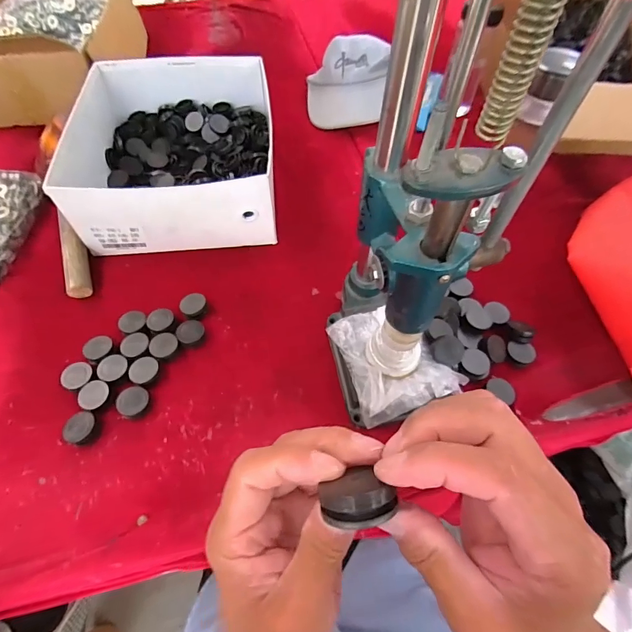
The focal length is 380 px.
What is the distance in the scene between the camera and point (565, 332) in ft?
1.480

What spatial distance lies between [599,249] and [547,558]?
0.440 meters

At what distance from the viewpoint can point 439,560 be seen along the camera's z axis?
155 mm

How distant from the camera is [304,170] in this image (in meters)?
0.616

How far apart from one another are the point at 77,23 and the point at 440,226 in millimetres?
910

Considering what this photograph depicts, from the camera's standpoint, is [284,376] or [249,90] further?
[249,90]

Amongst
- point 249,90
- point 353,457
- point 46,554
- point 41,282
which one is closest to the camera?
point 353,457

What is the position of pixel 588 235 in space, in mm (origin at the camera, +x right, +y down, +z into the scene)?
(344, -102, 473)

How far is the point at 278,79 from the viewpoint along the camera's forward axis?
30.95 inches

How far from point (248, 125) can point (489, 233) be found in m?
0.458

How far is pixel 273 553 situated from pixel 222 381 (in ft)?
0.889

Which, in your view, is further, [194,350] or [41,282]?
[41,282]

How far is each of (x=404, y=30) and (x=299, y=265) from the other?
0.318m

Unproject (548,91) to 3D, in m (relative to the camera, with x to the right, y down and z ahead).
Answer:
(0.283, -0.274, 0.457)

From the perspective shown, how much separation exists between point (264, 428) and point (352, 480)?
0.856 feet

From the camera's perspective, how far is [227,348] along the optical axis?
0.464m

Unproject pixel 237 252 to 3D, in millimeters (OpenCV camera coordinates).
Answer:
(-114, -92, 544)

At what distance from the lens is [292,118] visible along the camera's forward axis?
0.733 meters

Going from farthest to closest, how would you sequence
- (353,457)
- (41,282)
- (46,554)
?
(41,282) → (46,554) → (353,457)

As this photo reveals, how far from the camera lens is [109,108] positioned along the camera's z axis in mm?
617

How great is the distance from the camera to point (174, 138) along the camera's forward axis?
0.623m

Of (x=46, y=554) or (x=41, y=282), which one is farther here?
(x=41, y=282)

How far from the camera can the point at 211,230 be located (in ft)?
1.678
